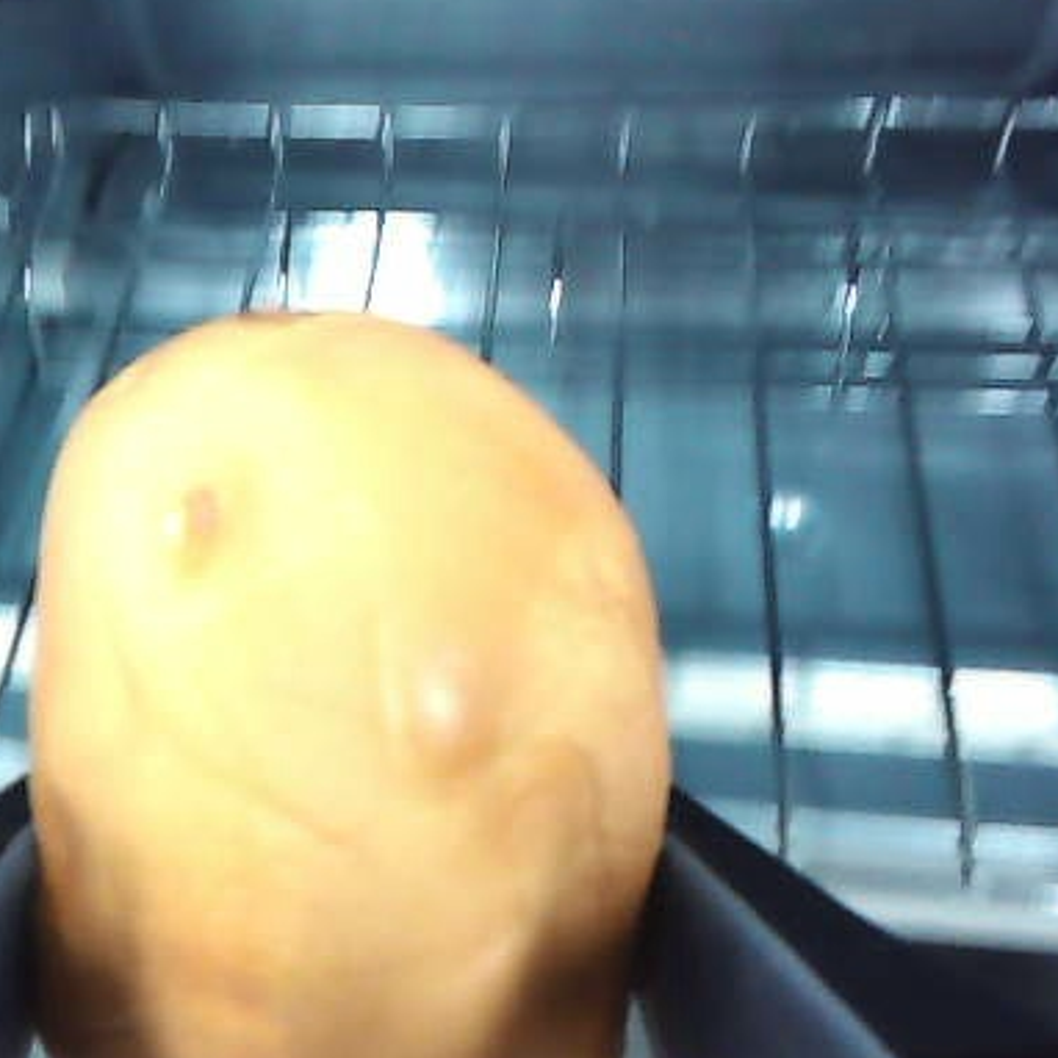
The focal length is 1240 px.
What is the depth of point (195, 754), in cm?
8.8
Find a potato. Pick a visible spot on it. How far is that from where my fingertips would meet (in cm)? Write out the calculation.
Where the fingertips would meet: pixel (356, 793), depth ≈ 13.4 cm
Potato: pixel (350, 727), depth ≈ 8.6 cm
Ahead = object depth − fingertip depth = 8.6 − 13.4 = -4.8 cm
Right of the fingertips ≈ 0.0 cm
Down from the fingertips ≈ -1.4 cm
Distance = √(ahead² + right² + down²) = √((-4.8)² + 0.0² + (-1.4)²) = 5.0 cm
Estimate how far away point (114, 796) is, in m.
0.092
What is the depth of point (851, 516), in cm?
25.9
